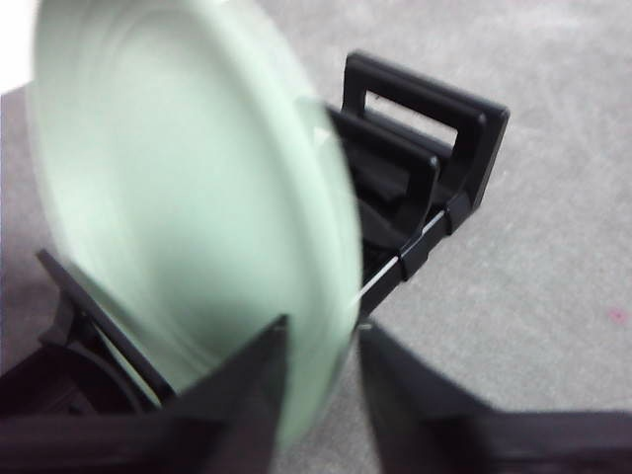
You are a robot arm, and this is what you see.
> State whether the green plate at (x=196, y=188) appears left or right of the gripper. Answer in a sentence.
The side of the gripper that the green plate at (x=196, y=188) is on is the left.
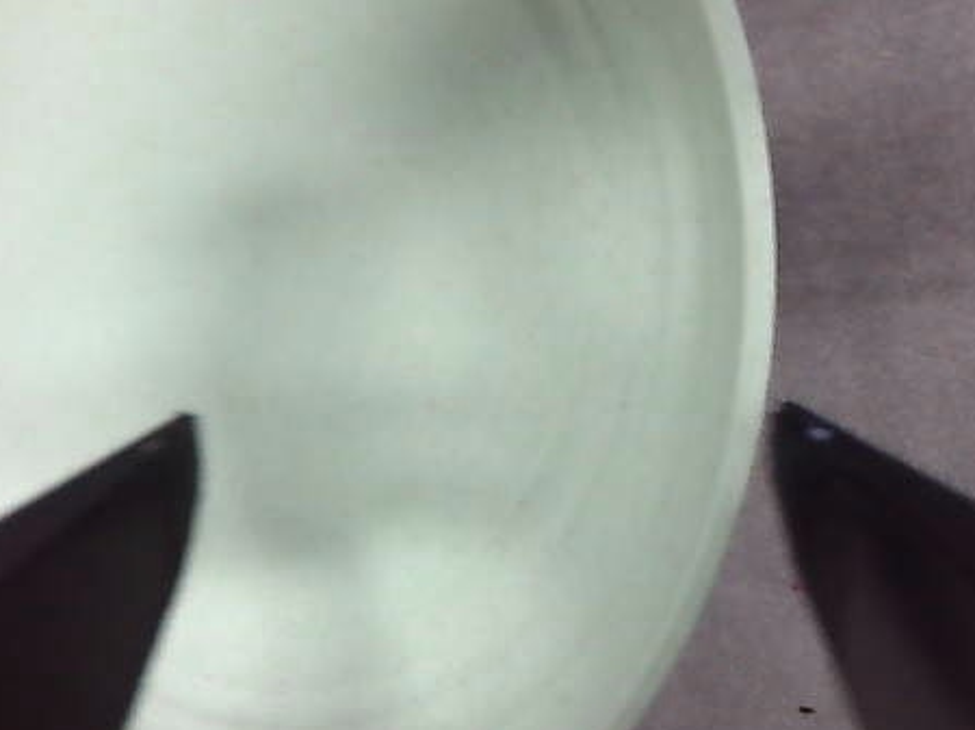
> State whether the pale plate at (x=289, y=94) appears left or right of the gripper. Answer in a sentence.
The side of the gripper that the pale plate at (x=289, y=94) is on is the left.
